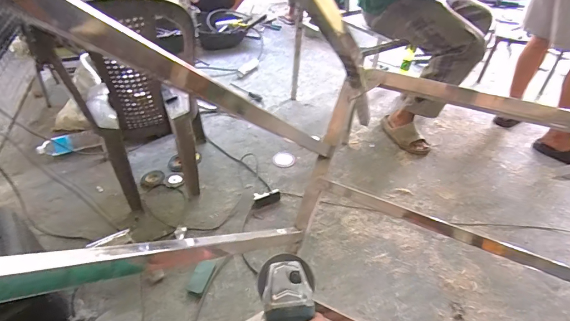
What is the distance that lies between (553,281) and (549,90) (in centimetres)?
158.7

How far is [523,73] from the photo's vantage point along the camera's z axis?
1.810 metres

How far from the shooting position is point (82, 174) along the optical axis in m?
1.548

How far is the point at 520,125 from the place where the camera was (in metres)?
1.941

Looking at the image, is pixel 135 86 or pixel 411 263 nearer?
pixel 135 86

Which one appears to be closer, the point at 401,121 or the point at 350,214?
the point at 350,214

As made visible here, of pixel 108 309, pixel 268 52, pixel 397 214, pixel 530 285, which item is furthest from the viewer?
pixel 268 52

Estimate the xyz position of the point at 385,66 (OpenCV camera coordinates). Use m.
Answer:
(0.683, -0.638, 2.346)

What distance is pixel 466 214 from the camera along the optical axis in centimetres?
139.5

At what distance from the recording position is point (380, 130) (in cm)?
183.2

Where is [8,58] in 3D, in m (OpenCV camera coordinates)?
(-1.377, -0.508, 1.714)

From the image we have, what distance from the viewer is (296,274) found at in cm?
51.7

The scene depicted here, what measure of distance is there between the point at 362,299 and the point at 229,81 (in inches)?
62.92

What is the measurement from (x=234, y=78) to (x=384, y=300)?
1.668m

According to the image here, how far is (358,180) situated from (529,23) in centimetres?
121.4

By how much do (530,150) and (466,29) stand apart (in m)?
0.780

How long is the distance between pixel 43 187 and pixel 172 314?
794 mm

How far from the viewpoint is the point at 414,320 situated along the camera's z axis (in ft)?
3.462

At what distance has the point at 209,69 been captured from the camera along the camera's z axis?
2342mm

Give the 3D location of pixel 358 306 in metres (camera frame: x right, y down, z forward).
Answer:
(0.232, 0.460, 1.086)

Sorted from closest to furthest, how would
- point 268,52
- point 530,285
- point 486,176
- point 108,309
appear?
point 108,309 → point 530,285 → point 486,176 → point 268,52

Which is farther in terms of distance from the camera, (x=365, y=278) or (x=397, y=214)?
(x=397, y=214)

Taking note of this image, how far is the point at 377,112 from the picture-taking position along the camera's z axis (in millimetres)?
2068
